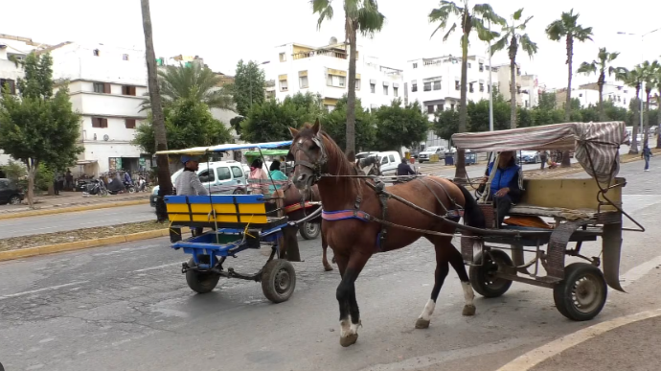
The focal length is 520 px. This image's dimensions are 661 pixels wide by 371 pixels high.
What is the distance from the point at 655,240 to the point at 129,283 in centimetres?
941

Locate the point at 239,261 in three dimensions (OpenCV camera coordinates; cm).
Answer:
(-165, 138, 955)

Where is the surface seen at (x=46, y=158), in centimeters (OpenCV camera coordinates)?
(-1350, -127, 2494)

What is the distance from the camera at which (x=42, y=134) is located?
2455cm

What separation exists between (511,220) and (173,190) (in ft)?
38.3

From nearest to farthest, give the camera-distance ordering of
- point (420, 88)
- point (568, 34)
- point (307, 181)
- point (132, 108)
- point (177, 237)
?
point (307, 181) < point (177, 237) < point (568, 34) < point (132, 108) < point (420, 88)

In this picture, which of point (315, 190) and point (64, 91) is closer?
point (315, 190)

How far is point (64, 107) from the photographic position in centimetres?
2497

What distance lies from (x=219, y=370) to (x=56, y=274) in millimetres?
6007

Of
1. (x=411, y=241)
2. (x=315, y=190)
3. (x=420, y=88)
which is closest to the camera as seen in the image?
(x=411, y=241)

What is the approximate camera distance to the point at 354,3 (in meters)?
19.2

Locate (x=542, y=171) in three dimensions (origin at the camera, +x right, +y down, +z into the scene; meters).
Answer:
(4.80, -0.33, 11.88)

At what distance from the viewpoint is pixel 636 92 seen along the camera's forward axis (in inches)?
1946

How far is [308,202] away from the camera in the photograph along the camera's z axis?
872 cm

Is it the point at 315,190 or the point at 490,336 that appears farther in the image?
the point at 315,190

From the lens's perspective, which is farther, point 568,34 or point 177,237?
point 568,34

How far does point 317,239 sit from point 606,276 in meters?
7.17

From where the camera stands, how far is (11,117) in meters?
24.3

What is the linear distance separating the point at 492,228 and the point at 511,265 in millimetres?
623

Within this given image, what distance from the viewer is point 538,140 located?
541cm

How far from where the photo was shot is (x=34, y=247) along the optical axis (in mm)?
11680

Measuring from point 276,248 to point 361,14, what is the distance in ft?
48.0

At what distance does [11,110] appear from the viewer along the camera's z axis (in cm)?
2445
